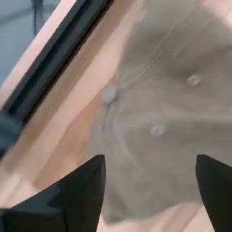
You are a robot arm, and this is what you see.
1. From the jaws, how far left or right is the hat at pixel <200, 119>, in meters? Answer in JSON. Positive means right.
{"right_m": 0.035}
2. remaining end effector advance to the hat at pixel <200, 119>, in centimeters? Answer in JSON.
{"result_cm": 4.6}
